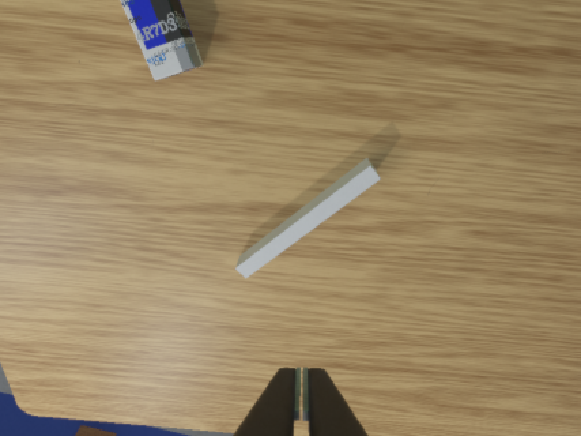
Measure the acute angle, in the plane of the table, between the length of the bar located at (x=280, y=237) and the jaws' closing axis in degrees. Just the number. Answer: 40
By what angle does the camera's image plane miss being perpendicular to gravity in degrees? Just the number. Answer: 24
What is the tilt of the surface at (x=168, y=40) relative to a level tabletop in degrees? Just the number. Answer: 0
